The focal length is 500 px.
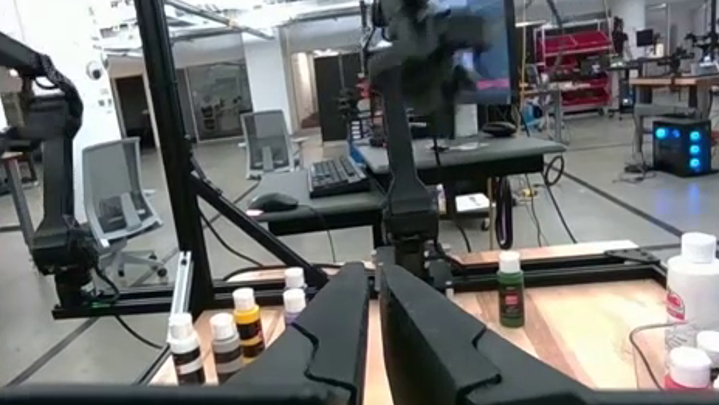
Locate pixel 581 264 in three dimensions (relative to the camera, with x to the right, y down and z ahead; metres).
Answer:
(0.373, 0.105, 0.877)

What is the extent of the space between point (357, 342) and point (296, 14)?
17.729ft

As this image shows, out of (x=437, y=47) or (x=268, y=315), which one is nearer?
(x=437, y=47)

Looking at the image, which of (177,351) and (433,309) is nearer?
(433,309)

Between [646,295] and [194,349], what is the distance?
64.2 centimetres

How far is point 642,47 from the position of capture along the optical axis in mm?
5382

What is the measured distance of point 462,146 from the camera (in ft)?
4.614

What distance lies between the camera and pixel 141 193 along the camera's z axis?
11.275ft

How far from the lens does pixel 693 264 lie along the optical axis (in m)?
0.517

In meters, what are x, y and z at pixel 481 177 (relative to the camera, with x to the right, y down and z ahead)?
(0.303, -0.062, 1.294)

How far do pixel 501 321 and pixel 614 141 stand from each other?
5.773m

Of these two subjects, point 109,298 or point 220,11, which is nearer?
point 109,298

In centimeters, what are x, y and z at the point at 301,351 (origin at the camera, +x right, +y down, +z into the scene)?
(-0.8, 2.0, 6.8)

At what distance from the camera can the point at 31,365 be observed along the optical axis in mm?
2417

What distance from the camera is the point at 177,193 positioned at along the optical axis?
813mm

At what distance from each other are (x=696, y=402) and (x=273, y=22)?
214.29 inches

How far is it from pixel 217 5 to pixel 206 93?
88.3cm

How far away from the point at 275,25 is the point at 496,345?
213.00 inches

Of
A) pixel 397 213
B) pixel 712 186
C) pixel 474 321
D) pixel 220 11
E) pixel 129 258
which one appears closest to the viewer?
pixel 474 321

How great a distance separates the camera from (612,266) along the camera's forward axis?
0.845 meters

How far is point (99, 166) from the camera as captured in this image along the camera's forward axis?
3146mm

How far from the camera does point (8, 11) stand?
3359mm

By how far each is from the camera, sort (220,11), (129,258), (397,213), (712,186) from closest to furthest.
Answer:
(397,213) → (129,258) → (712,186) → (220,11)
